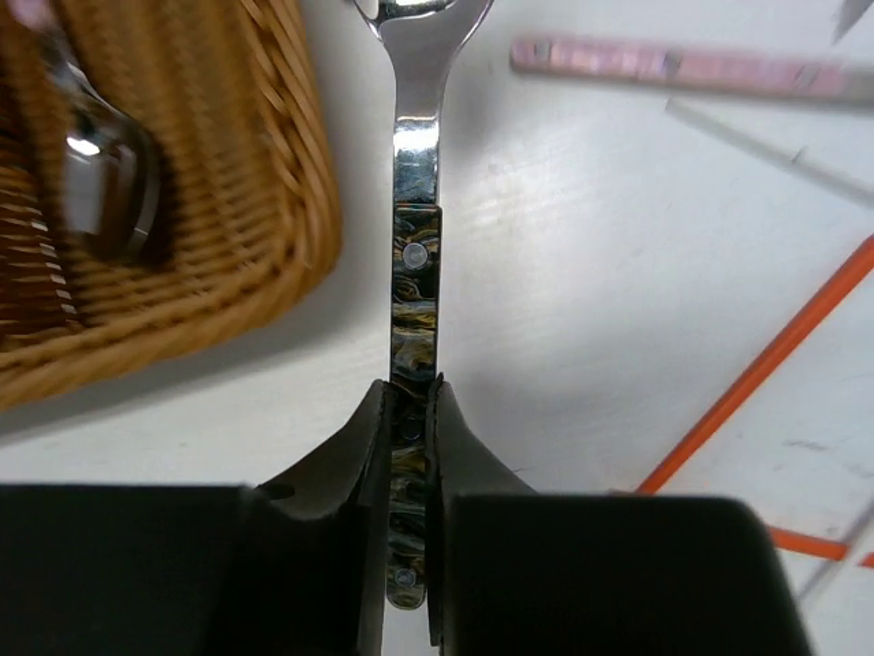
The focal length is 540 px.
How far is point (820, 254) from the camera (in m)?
0.200
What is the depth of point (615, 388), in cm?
21.1
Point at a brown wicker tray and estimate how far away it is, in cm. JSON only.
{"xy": [210, 74], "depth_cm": 20.2}
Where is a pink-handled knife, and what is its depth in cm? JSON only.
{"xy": [747, 74], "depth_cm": 19.0}
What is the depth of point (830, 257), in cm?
19.9
